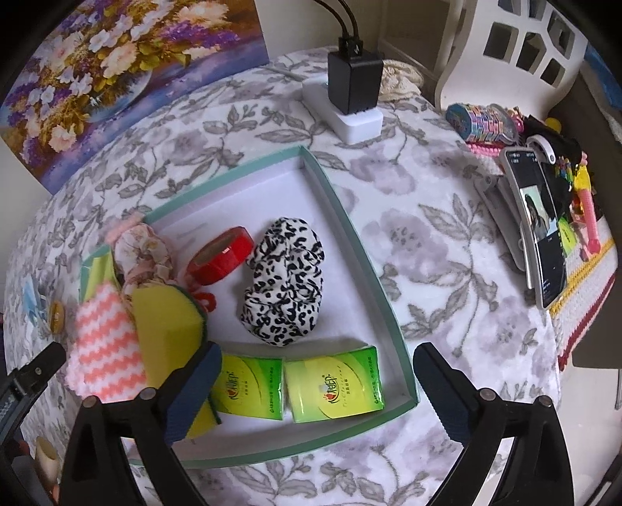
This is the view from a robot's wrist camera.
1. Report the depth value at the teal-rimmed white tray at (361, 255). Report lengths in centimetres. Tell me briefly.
The depth is 17.1 cm.
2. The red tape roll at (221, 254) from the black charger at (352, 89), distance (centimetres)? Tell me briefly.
Approximately 18.5 cm.
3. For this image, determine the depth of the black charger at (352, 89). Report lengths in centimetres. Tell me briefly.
17.1 cm from the camera.
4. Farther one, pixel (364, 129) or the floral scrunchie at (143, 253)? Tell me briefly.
Pixel (364, 129) is the more distant one.
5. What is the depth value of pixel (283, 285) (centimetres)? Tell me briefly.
It's roughly 15.3 cm from the lens.
